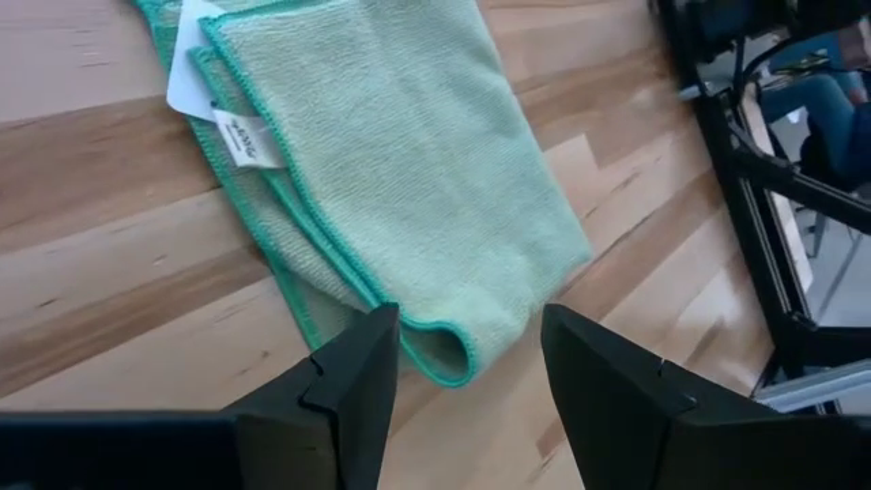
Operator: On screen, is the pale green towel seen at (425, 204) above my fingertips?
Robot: yes
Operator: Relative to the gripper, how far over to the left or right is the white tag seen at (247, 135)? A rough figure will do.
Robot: 4 in to the left
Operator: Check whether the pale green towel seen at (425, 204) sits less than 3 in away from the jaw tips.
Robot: no
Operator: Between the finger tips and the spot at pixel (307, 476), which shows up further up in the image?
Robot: the finger tips
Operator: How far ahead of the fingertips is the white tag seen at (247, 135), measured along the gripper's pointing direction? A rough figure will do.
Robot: 4 in
